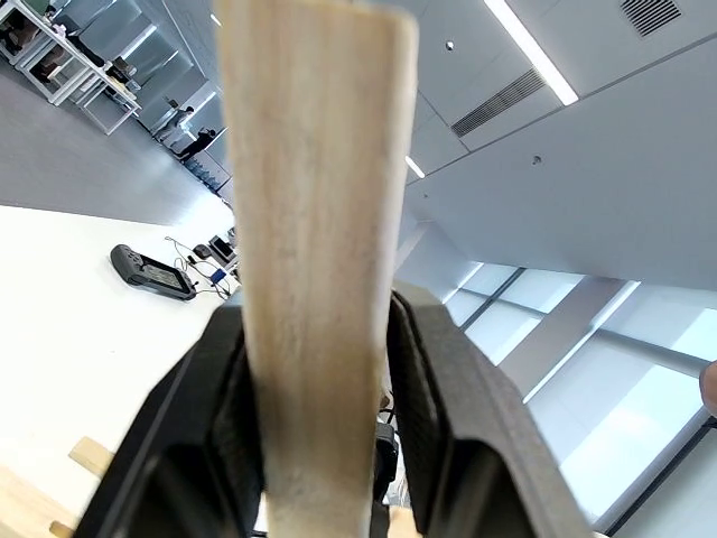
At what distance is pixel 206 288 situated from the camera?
98.9 centimetres

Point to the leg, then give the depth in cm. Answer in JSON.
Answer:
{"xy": [319, 257], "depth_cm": 5.9}

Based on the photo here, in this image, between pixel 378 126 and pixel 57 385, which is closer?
pixel 378 126

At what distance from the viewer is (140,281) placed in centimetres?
69.1

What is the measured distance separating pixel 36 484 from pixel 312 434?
1.197 feet

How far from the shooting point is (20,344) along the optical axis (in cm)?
37.8

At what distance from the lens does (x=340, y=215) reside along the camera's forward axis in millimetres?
58

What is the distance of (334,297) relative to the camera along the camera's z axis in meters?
0.061

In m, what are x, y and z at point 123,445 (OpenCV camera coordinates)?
(-0.036, 0.026, 0.053)

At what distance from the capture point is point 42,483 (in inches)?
11.35

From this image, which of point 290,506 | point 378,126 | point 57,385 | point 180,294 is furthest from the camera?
point 180,294

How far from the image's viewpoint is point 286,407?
67mm

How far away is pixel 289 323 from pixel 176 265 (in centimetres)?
101.5

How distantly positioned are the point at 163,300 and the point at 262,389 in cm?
77.6

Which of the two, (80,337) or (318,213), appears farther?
(80,337)

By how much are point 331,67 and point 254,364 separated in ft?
0.172

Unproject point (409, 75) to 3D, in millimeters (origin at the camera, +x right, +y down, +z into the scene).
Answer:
(9, -33, 55)

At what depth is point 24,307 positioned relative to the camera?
42.1 cm
